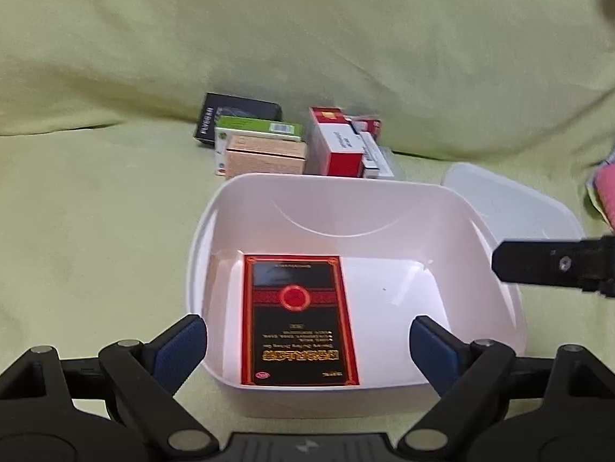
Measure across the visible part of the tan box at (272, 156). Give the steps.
True size ≈ 10.6 cm
Edges: (224, 156), (305, 156)
Apparent size = 305 - 224 = 81 px
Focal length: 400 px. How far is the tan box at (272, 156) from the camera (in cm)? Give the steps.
Distance from the camera = focal length * true size / apparent size = 400 * 10.6 / 81 = 52.3 cm
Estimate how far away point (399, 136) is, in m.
0.68
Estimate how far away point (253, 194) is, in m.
0.41
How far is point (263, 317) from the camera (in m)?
0.41
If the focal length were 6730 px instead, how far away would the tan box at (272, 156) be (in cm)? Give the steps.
Distance from the camera = focal length * true size / apparent size = 6730 * 10.6 / 81 = 880.7 cm
